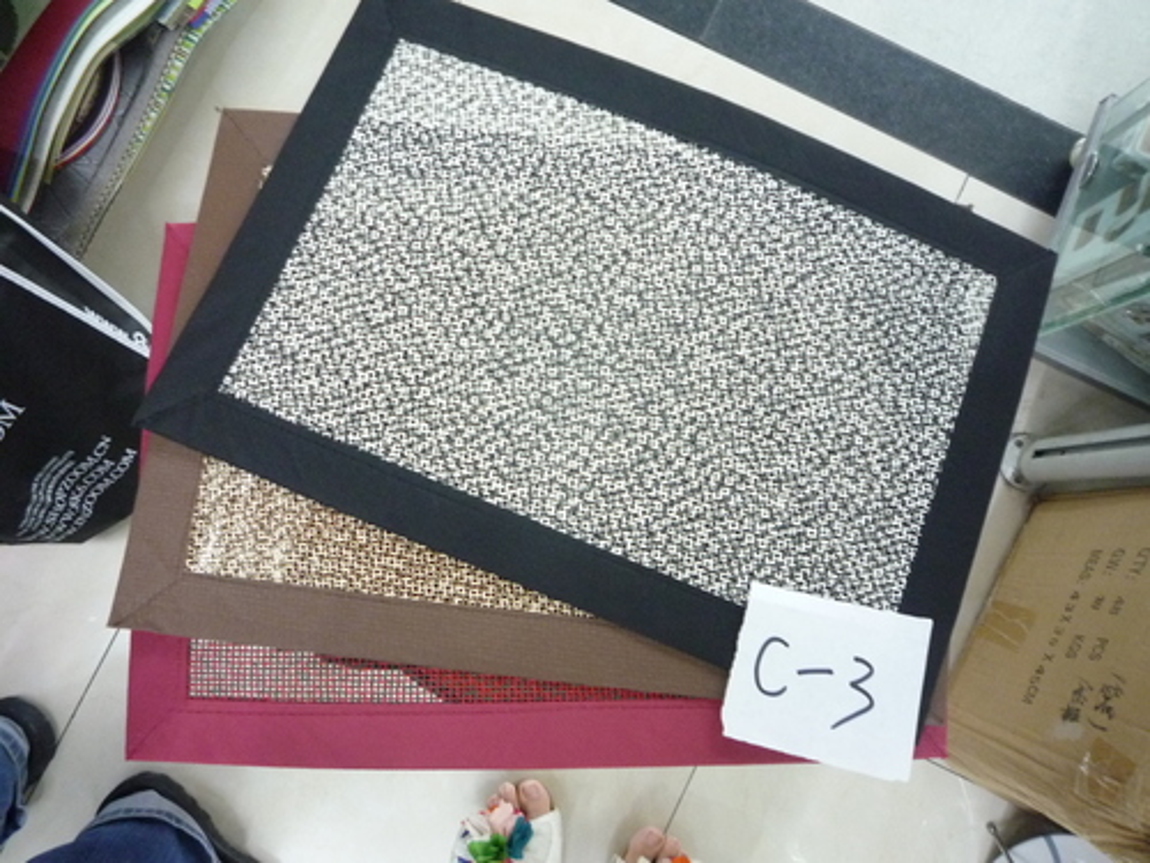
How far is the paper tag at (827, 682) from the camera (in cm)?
86.0
